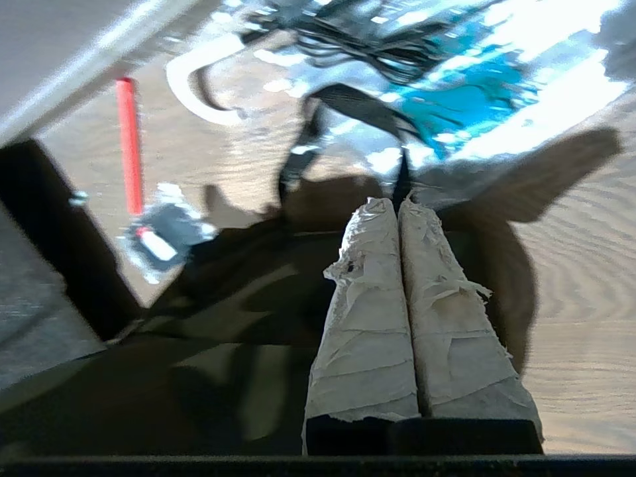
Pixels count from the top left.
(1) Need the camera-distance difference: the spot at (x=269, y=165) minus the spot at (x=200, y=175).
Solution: -8.2 cm
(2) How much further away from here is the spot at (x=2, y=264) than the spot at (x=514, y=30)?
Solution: 40.9 cm
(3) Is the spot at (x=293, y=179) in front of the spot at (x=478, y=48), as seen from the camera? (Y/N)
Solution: N
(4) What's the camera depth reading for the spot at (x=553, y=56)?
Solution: 27.5 cm
